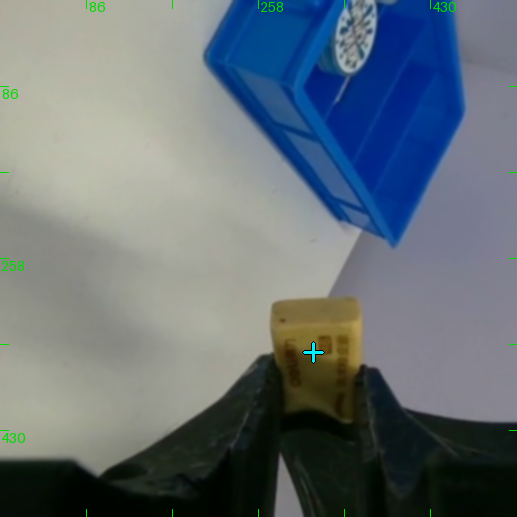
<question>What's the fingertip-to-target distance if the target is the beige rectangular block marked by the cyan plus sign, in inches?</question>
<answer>Approximately 0.6 inches.</answer>
